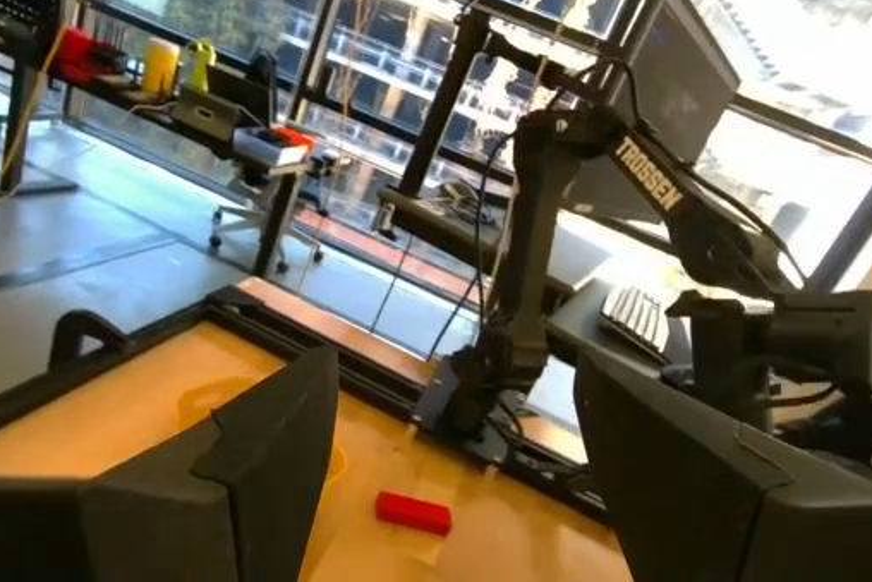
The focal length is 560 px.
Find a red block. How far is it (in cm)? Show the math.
Position in the image: (409, 512)
Edge pixels: (377, 504), (452, 523)
Apparent size = sqrt((452 - 377)**2 + (523 - 504)**2) = 77 px
Physical size ~ 7.6 cm
Distance from the camera = focal length * physical size / apparent size = 560 * 7.6 / 77 = 55.3 cm
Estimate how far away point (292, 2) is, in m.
3.324
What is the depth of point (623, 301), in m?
1.218
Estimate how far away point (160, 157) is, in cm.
363.8
